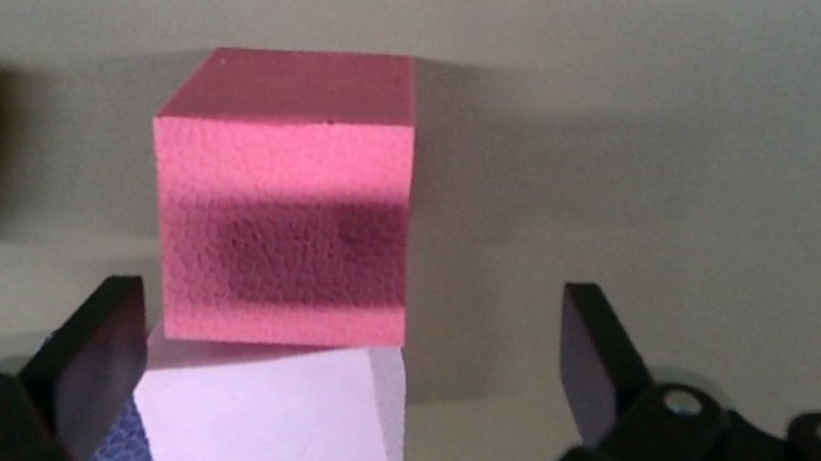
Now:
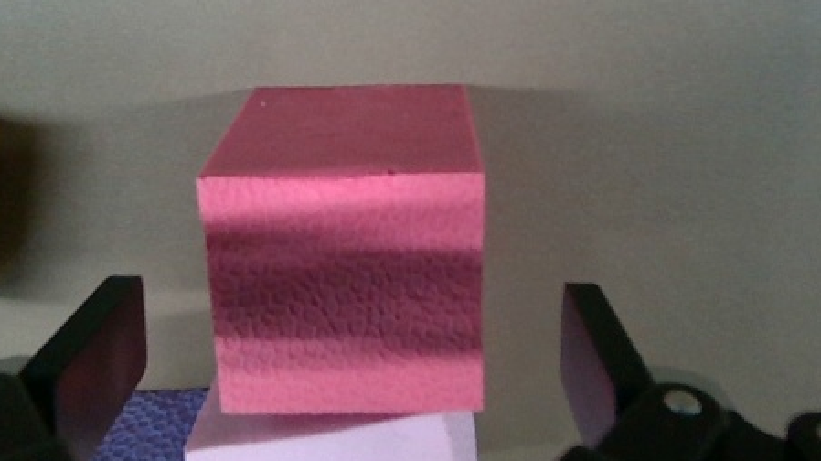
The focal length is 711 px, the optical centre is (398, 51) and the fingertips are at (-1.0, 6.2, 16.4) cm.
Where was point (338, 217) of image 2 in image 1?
[279, 159]
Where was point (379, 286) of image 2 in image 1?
[314, 226]
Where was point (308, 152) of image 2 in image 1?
[258, 102]
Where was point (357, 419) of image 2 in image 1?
[288, 350]
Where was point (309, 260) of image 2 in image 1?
[252, 198]
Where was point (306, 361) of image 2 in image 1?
[245, 293]
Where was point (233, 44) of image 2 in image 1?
[199, 6]
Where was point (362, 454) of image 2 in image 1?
[291, 383]
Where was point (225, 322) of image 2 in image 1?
[172, 252]
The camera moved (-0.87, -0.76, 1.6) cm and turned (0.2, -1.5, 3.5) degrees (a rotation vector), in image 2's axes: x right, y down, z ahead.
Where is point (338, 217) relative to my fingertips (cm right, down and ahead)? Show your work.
Same point in image 1: (279, 159)
Lens distortion: small
Corrected for the turn = (279, 159) rotated by (-0.2, 1.5, -3.5) degrees = (305, 168)
Shift in y = 168 - 217 = -49 px
Pixels from centre = 168 - 51 = 117 px
Depth = (focal length * move down - pixels from centre * move ahead) / shift = (711 * (-0.76) - 117 * 1.6) / (-49) = (-540.36 - 187.2) / (-49) = -727.56 / (-49) = 14.8 cm
Right of the camera = (x - centre x) * depth / focal length = (338 - 398) * 14.8 / 711 = -1.2 cm
Down from the camera = (y - centre y) * depth / focal length = (217 - 51) * 14.8 / 711 = 3.5 cm
From the fingertips = (right, down, depth) - fingertips = (-1.2, 3.5, 14.8) - (-1.0, 6.2, 16.4) = (-0.2, -2.7, -1.6) cm
Between the fingers? no
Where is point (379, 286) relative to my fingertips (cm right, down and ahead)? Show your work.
Same point in image 1: (314, 226)
Lens distortion: small
Corrected for the turn = (314, 226) rotated by (-0.2, 1.5, -3.5) degrees = (344, 232)
Shift in y = 232 - 286 = -54 px
Pixels from centre = 232 - 51 = 181 px
Depth = (focal length * move down - pixels from centre * move ahead) / shift = (711 * (-0.76) - 181 * 1.6) / (-54) = (-540.36 - 289.6) / (-54) = -829.96 / (-54) = 15.4 cm
Right of the camera = (x - centre x) * depth / focal length = (379 - 398) * 15.4 / 711 = -0.4 cm
Down from the camera = (y - centre y) * depth / focal length = (286 - 51) * 15.4 / 711 = 5.1 cm
From the fingertips = (right, down, depth) - fingertips = (-0.4, 5.1, 15.4) - (-1.0, 6.2, 16.4) = (0.6, -1.1, -1.0) cm
Between the fingers? maybe
